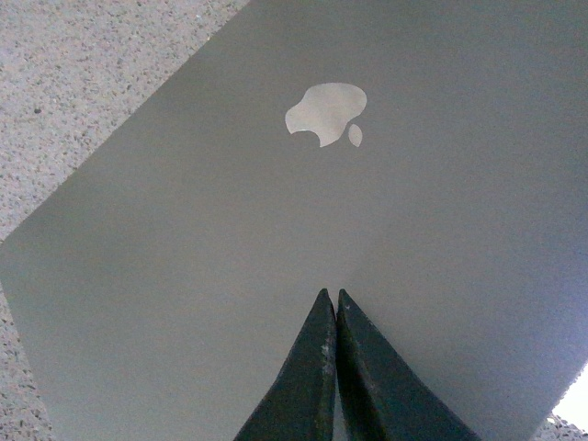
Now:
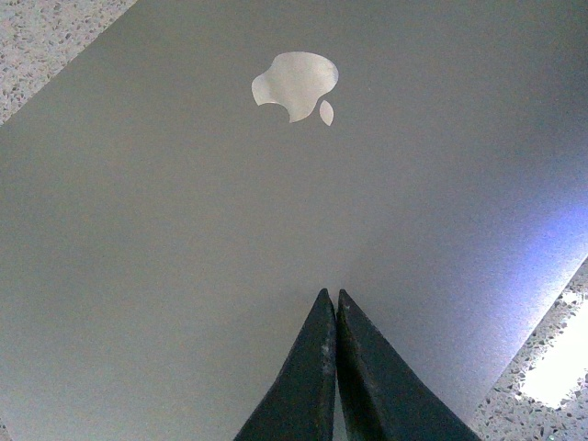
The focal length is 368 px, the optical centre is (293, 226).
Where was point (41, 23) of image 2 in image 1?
[106, 76]
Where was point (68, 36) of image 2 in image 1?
[129, 87]
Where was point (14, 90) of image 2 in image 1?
[83, 136]
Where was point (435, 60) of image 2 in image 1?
[462, 115]
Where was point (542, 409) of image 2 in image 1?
[569, 434]
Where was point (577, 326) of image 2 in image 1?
out of view
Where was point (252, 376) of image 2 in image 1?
hidden
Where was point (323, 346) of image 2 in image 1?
on the gripper
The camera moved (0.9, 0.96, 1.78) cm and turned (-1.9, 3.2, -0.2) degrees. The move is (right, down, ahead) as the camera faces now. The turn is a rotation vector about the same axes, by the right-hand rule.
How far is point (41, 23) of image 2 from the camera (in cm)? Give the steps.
In image 1: (106, 76)
Lens distortion: small
With the camera's turn undone = (106, 76) rotated by (1.9, -3.2, 0.2) degrees = (77, 56)
Disparity in x = 77 - 41 = 36 px
Pixels from centre = 77 - 293 = -216 px
Depth = (focal length * move right - pixels from centre * move ahead) / disparity = (368 * 0.9 - (-216) * 1.78) / 36 = (331.2 - (-384.48)) / 36 = 715.68 / 36 = 19.9 cm
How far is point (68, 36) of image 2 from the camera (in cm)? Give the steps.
In image 1: (129, 87)
Lens distortion: small
With the camera's turn undone = (129, 87) rotated by (1.9, -3.2, 0.2) degrees = (102, 68)
Disparity in x = 102 - 68 = 34 px
Pixels from centre = 102 - 293 = -191 px
Depth = (focal length * move right - pixels from centre * move ahead) / disparity = (368 * 0.9 - (-191) * 1.78) / 34 = (331.2 - (-339.98)) / 34 = 671.18 / 34 = 19.7 cm
